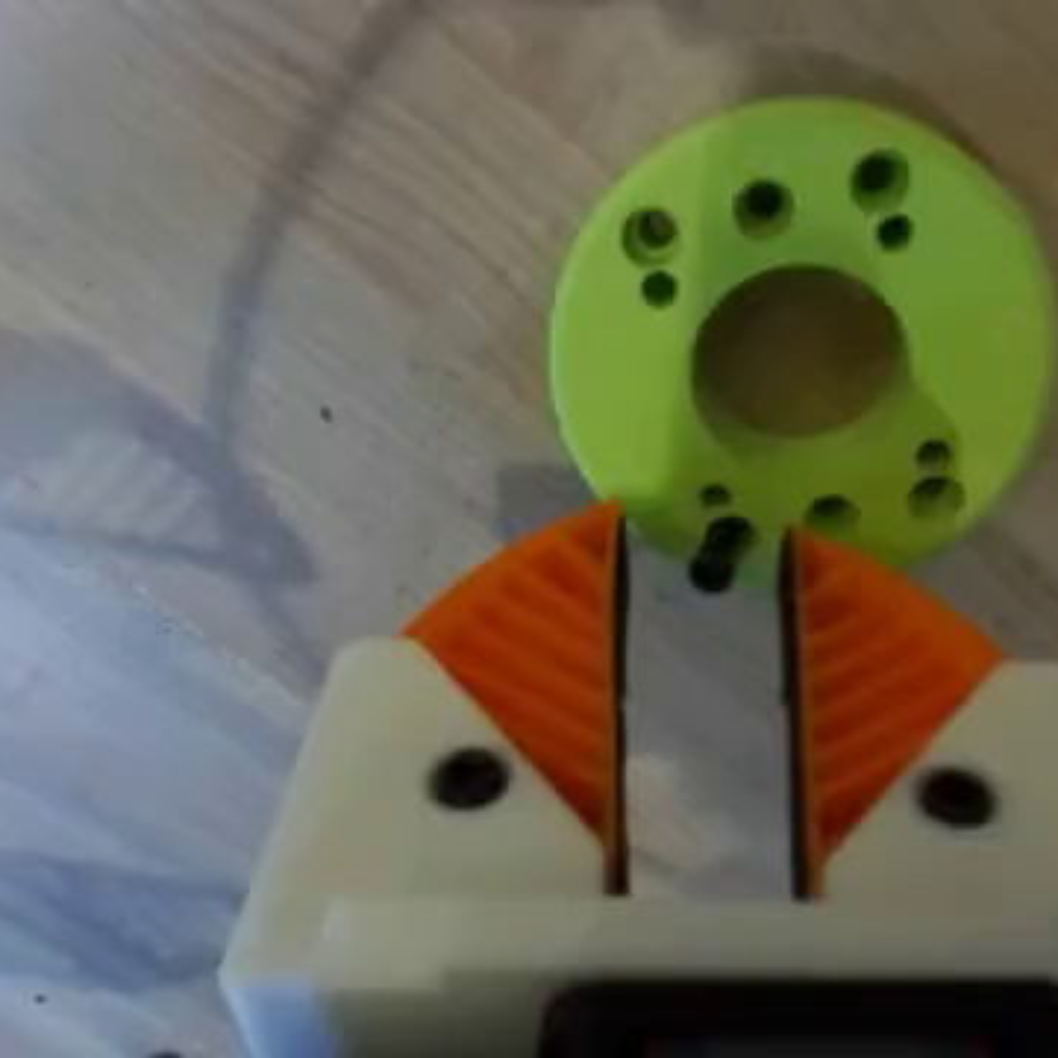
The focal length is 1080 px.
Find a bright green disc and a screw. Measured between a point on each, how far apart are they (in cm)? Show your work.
Bright green disc: at (983, 324), depth ≈ 18.1 cm
Screw: at (718, 551), depth ≈ 20.3 cm
Difference in the image plane ≈ 5.9 cm
Depth difference = 20.3 - 18.1 = 2.2 cm
Distance = sqrt(difference in the image plane^2 + depth difference^2) = sqrt(5.9^2 + 2.2^2) = 6.3 cm
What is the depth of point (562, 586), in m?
0.175
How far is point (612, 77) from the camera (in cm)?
18.6
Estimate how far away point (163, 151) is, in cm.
19.6
